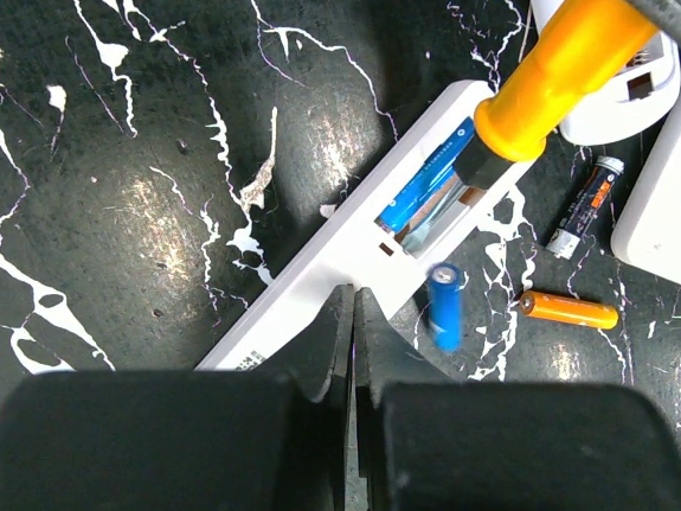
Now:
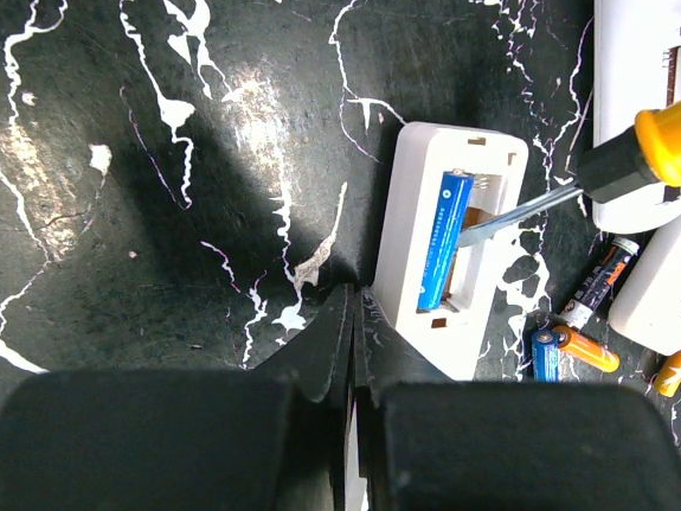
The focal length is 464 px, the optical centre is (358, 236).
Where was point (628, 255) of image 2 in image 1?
[612, 174]
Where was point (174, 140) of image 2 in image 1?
[115, 78]
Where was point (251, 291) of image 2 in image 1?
[202, 213]
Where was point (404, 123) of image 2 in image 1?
[324, 48]
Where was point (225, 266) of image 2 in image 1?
[175, 189]
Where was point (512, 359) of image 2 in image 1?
[499, 294]
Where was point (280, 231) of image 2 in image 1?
[220, 156]
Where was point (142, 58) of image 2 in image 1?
[79, 11]
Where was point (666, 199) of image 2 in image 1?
[632, 97]
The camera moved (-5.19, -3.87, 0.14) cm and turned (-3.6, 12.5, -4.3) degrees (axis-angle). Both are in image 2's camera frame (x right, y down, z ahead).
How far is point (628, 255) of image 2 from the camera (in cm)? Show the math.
Same point in image 1: (612, 174)
Lens distortion: small
With the camera's turn undone = (612, 174) rotated by (3.6, -12.5, 4.3) degrees = (499, 165)
Disparity in x = 499 − 628 = -129 px
Pixels from centre = 499 − 358 = 141 px
Depth = (focal length × move right − pixels from centre × move ahead) / disparity = (464 × (-5.19) − 141 × 0.14) / (-129) = (-2408.16 − 19.74) / (-129) = -2427.9 / (-129) = 18.8 cm
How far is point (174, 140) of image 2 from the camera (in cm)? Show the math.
Same point in image 1: (115, 78)
Lens distortion: small
With the camera's turn undone = (115, 78) rotated by (3.6, -12.5, 4.3) degrees = (-26, -9)
Disparity in x = -26 − 174 = -200 px
Pixels from centre = -26 − 358 = -384 px
Depth = (focal length × move right − pixels from centre × move ahead) / disparity = (464 × (-5.19) − (-384) × 0.14) / (-200) = (-2408.16 − (-53.76)) / (-200) = -2354.4 / (-200) = 11.8 cm
